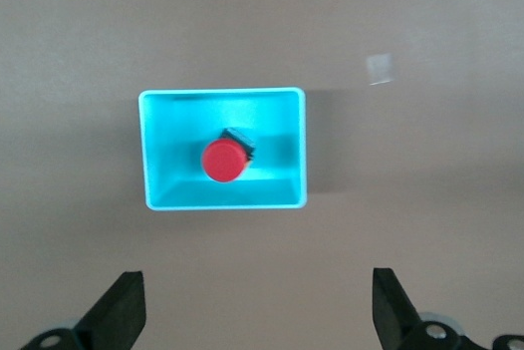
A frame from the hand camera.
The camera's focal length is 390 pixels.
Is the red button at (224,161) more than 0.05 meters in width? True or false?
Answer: False
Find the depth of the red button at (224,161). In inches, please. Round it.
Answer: That's 13 inches.
